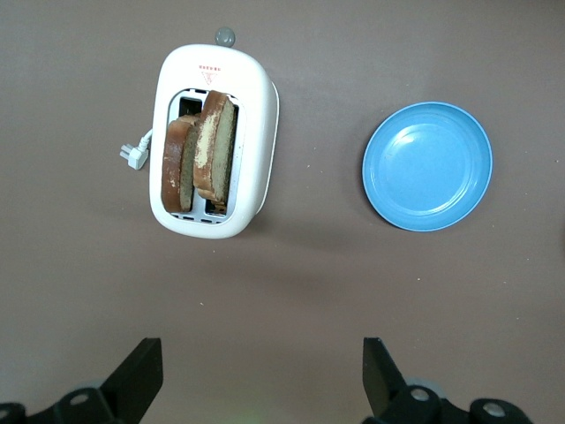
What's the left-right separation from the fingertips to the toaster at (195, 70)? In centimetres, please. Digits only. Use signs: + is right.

-8.8

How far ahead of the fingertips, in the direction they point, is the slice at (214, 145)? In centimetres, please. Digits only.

17.3

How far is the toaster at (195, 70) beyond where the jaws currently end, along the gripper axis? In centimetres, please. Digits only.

22.7

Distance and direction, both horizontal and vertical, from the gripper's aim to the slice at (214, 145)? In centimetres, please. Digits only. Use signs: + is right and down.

-5.7, -11.5

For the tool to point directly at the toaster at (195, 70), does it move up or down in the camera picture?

up

